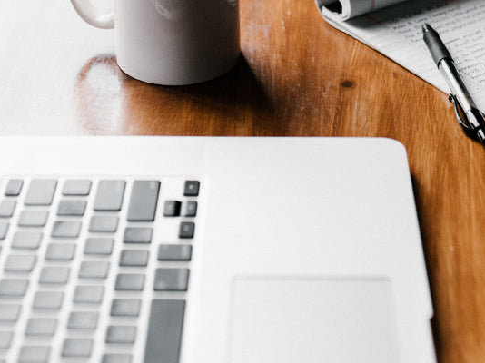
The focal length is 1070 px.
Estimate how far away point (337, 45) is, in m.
0.655
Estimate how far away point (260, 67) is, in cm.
62.7
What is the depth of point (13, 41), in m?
0.643
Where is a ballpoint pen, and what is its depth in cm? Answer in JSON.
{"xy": [456, 88], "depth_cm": 59.8}
